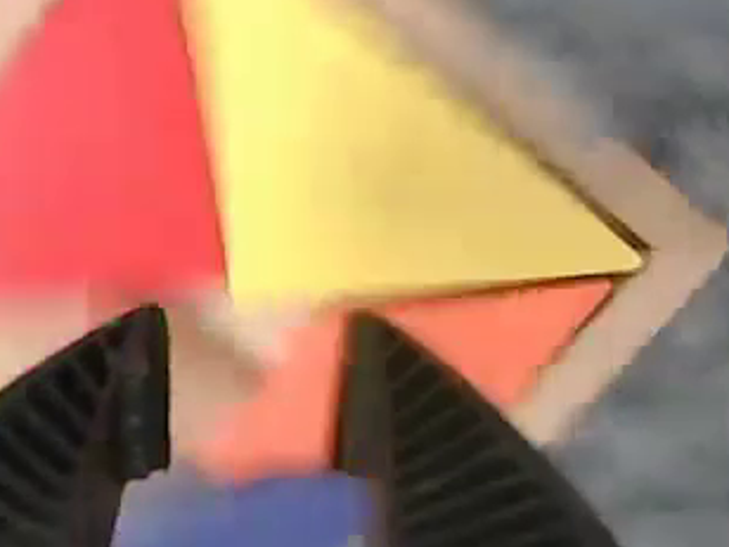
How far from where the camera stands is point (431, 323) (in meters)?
0.188

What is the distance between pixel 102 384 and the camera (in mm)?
118

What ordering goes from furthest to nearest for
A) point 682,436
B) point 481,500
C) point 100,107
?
point 682,436
point 100,107
point 481,500

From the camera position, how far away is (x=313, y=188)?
0.176 meters

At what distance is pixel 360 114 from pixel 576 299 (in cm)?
5.0

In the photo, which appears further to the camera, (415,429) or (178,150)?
(178,150)

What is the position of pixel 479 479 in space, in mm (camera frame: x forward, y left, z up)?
(106, -11, -19)

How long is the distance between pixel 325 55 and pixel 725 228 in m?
0.077

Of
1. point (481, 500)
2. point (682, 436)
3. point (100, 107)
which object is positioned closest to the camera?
point (481, 500)

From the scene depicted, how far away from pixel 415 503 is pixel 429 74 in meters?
0.091

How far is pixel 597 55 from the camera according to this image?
18.1 cm

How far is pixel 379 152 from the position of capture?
0.176 m

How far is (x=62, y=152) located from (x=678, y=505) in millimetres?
130

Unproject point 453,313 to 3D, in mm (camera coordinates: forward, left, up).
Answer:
(188, -15, -7)

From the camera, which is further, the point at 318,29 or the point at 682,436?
the point at 682,436

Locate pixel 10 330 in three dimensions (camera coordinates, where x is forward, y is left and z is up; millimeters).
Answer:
(178, 60, -10)

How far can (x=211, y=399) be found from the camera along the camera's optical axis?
187 millimetres

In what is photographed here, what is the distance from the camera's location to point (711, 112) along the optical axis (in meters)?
0.187

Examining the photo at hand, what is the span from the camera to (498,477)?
10.6 centimetres

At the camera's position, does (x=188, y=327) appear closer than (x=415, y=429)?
No

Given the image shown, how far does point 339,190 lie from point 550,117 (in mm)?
37

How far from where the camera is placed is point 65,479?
10.1 cm

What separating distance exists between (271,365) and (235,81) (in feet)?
0.163
